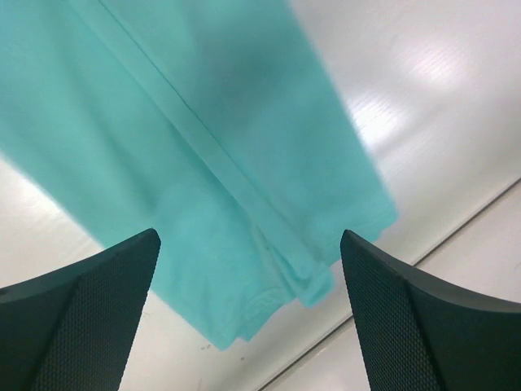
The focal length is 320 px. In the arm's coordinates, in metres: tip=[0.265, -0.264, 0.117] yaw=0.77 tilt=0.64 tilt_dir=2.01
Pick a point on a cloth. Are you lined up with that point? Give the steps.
Cloth: at (185, 118)
Where the gripper would land if lowered straight down: (221, 182)
Error right in the image ≈ -0.025 m
Error up in the image ≈ 0.048 m
Image right, in the arm's axes = (cos(yaw), sin(yaw)) = (cos(0.77), sin(0.77)) = (0.718, 0.696)
Image up, in the arm's axes = (-sin(yaw), cos(yaw)) = (-0.696, 0.718)
Move = error right * image right + error up * image up = -0.025 * (0.718, 0.696) + 0.048 * (-0.696, 0.718) = (-0.051, 0.017) m
Target = tip + move = (0.265, -0.264) + (-0.051, 0.017) = (0.214, -0.247) m
Distance to move = sqrt((-0.051)^2 + 0.017^2) = 0.054 m
Lined up (within 0.02 m)? 0.054 >= 0.02, so no
